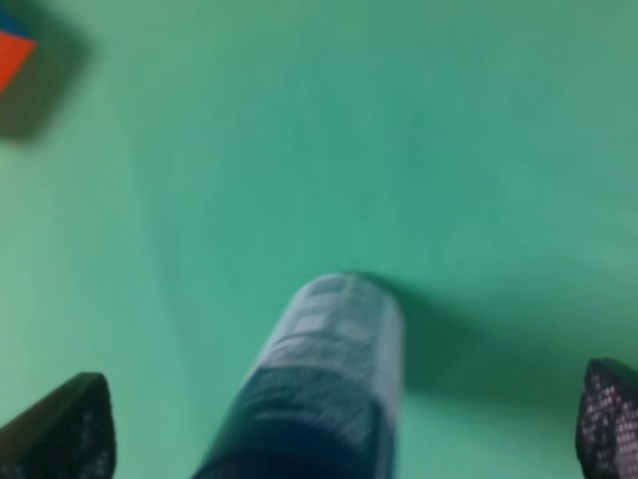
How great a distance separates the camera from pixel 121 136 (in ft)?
0.909

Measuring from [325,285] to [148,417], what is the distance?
125 mm

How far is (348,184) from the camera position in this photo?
265 mm

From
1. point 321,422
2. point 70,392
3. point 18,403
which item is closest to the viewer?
point 70,392

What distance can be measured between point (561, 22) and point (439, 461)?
19.7 cm

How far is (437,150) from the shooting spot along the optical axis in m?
0.256

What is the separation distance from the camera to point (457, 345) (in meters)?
0.272

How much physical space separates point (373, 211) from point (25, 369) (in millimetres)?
195

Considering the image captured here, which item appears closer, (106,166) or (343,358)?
(343,358)

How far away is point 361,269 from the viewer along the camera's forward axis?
0.891 feet

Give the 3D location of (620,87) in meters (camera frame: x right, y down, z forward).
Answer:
(0.118, -0.060, 0.241)

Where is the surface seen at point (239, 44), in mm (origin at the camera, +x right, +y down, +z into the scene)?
(-35, -84, 260)

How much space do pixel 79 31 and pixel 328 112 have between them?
11.6cm

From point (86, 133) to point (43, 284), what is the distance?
7.9 centimetres

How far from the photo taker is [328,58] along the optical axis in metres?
0.255

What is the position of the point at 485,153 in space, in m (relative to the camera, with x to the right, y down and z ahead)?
(0.069, -0.036, 0.253)

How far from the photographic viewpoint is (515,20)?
0.242 metres

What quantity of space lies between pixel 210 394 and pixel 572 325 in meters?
0.170

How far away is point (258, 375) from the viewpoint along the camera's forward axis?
6.73 inches

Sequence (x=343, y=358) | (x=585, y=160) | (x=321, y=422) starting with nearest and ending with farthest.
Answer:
(x=321, y=422), (x=343, y=358), (x=585, y=160)

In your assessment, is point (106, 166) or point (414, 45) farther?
point (106, 166)

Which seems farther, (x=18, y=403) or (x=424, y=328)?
(x=18, y=403)

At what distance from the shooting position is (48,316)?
30.3 cm
